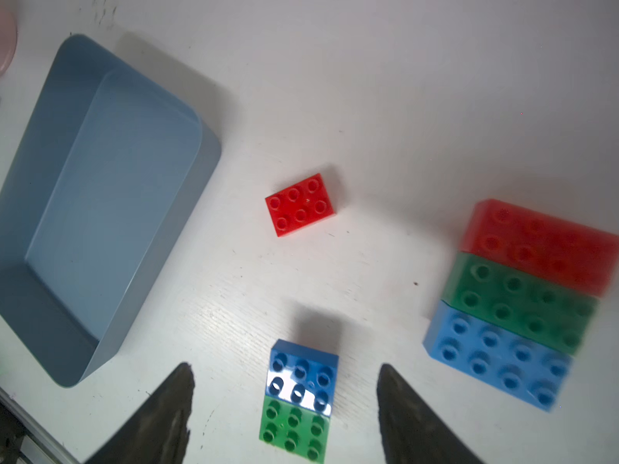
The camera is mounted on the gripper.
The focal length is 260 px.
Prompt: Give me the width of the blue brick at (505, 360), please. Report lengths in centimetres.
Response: Around 3.1 centimetres

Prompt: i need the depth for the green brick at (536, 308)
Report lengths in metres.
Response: Around 0.143 metres

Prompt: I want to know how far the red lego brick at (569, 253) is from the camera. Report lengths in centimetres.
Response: Around 14.0 centimetres

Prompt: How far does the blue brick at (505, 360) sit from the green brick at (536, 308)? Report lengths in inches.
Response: Around 1.2 inches

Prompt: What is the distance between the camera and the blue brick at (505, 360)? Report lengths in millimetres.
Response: Around 147 millimetres

